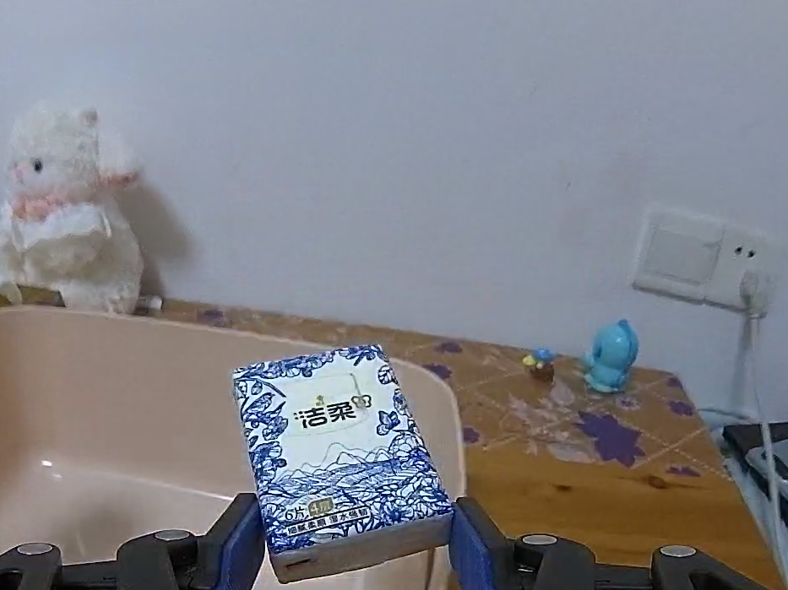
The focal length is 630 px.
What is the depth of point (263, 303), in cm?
67.9
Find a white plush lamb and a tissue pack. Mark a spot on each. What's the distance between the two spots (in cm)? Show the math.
White plush lamb: at (64, 236), depth ≈ 52.1 cm
Tissue pack: at (345, 476), depth ≈ 14.2 cm
Offset in the image plane ≈ 30.0 cm
Depth offset = 52.1 - 14.2 = 37.9 cm
Straight-line distance = sqrt(offset in the image plane^2 + depth offset^2) = sqrt(30.0^2 + 37.9^2) = 48.3 cm
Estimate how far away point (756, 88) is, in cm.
50.3
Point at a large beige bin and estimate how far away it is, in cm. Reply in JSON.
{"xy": [97, 435], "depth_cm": 39.6}
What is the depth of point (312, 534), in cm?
13.3
